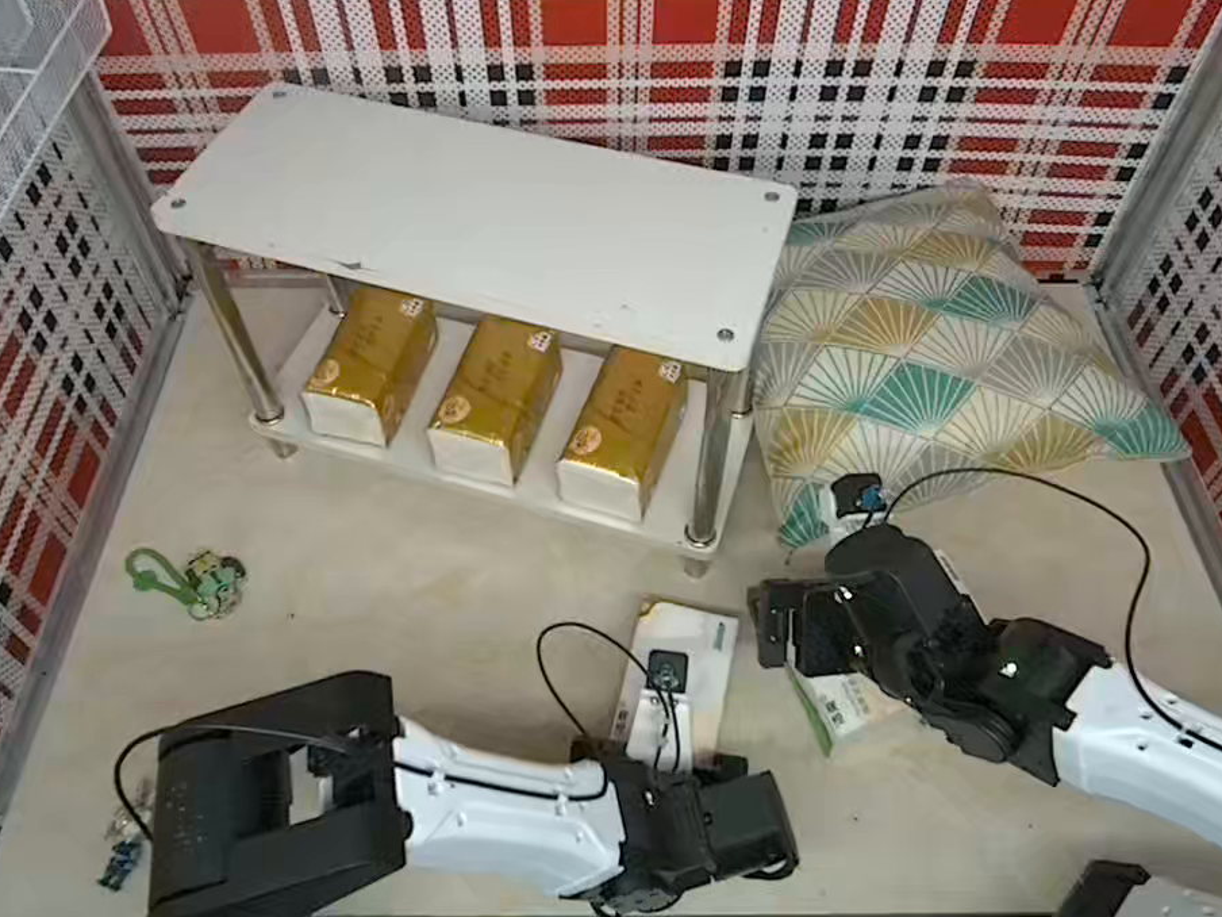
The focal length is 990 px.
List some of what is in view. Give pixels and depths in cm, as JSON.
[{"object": "green figure keychain", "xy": [210, 586], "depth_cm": 95.4}, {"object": "small blue sensor module", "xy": [126, 825], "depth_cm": 47.9}, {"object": "green gold patterned cushion", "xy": [911, 338], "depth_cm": 95.3}, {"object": "white two-tier shelf", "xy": [564, 330], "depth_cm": 74.3}]
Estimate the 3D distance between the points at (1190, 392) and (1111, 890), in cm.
65.6
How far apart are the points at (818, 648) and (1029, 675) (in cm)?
18.1
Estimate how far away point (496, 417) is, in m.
0.939
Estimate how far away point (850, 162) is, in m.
1.187
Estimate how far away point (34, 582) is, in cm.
98.8
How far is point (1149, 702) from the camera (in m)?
0.537
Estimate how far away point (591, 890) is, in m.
0.572
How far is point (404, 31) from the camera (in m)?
1.025
